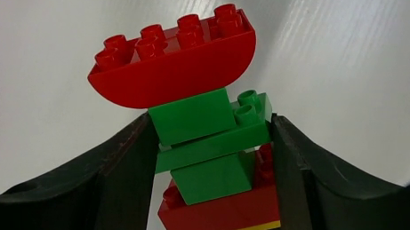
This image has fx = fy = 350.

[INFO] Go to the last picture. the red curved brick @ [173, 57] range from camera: 0.126 metres
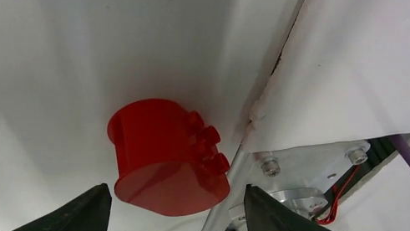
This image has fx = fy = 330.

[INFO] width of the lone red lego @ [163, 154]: 0.044 metres
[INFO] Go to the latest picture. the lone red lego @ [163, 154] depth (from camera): 0.123 metres
